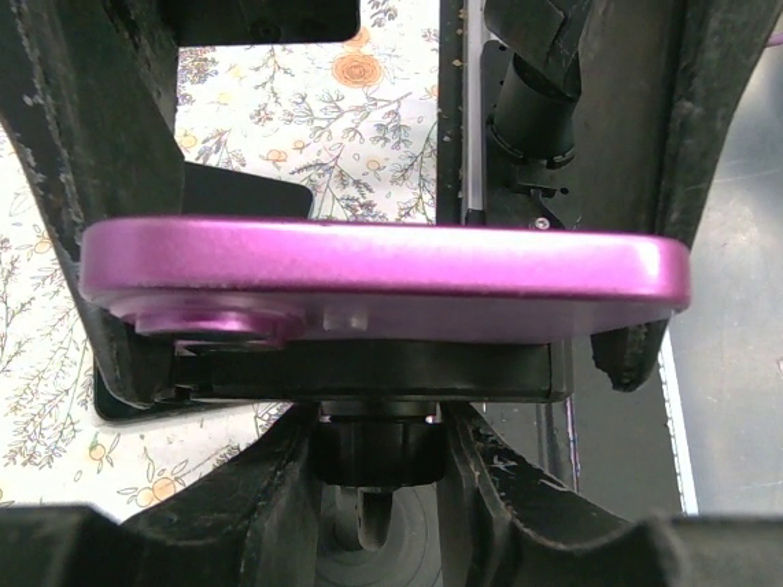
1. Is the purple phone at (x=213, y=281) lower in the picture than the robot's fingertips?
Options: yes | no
no
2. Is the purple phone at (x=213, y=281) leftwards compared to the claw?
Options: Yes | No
Yes
